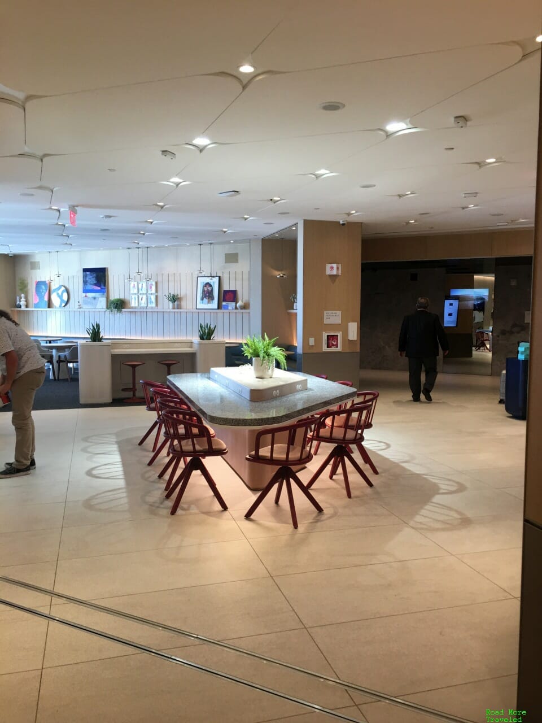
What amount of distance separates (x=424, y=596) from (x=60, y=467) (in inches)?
160

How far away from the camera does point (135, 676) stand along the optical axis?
2.49 meters

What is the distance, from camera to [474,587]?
334 cm

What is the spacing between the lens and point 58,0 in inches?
110

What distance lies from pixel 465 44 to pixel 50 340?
559 inches

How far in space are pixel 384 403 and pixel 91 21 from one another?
7.96 m

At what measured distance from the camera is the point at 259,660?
261 cm

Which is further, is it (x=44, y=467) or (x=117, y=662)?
(x=44, y=467)

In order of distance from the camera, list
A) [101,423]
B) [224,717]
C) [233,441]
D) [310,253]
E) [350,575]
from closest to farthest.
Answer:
[224,717] < [350,575] < [233,441] < [101,423] < [310,253]

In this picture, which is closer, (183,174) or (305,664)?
(305,664)

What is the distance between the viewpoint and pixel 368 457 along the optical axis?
554cm

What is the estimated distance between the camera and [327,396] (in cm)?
542

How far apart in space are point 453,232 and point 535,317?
1087cm

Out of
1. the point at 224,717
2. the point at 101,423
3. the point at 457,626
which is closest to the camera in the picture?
the point at 224,717

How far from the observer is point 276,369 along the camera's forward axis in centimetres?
687

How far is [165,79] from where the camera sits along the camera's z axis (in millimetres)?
3777

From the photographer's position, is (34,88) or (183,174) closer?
(34,88)

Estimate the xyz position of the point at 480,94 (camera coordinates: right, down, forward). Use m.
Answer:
(1.55, -1.97, 4.11)

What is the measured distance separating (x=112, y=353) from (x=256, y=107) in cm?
688

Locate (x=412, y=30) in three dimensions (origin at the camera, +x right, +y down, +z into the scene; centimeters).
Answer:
(80, -186, 312)

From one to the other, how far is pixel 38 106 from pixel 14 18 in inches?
55.6

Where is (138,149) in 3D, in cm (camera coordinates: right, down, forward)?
(-131, -210, 550)

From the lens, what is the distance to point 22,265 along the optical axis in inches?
664
